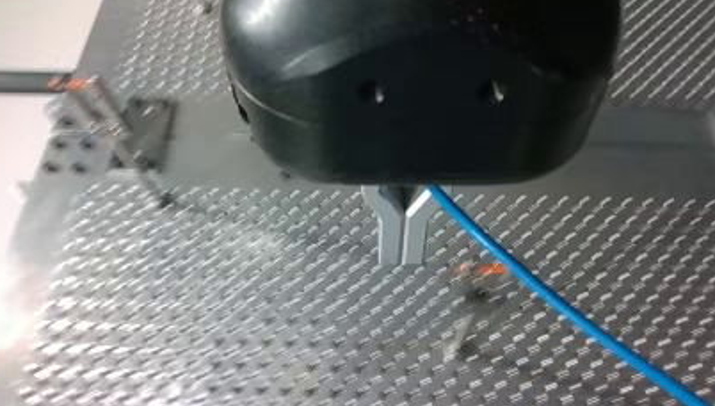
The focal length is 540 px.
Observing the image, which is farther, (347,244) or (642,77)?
(642,77)

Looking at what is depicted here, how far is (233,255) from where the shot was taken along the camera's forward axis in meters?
0.50

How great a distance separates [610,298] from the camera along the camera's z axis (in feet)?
1.54

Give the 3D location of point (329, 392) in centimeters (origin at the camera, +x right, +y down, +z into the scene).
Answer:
(-2.2, 15.2, 43.2)

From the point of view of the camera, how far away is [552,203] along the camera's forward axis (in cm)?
52.1

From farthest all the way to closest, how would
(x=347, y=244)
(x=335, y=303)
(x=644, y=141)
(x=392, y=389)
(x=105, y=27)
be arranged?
(x=105, y=27) > (x=644, y=141) > (x=347, y=244) > (x=335, y=303) > (x=392, y=389)

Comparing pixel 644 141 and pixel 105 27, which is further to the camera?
pixel 105 27

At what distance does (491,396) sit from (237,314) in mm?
223

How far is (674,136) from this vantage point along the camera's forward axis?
56.2 centimetres

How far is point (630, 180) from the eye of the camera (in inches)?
21.00

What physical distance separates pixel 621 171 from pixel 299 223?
0.32 m

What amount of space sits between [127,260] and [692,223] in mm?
526

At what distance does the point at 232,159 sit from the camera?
1.831ft

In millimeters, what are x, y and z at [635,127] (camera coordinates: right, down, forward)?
(290, -79, 569)

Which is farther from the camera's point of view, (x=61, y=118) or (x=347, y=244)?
(x=61, y=118)

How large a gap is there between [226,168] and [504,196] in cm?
27.8

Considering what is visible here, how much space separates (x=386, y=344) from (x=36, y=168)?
424 millimetres

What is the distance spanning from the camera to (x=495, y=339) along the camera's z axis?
0.45m

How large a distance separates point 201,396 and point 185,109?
0.31 meters

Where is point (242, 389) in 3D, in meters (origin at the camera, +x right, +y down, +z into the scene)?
(-0.093, 0.150, 0.435)

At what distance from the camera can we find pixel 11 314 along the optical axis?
1.556 feet

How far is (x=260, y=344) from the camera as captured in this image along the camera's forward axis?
0.45 m

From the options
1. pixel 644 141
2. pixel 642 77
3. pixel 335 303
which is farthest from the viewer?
pixel 642 77
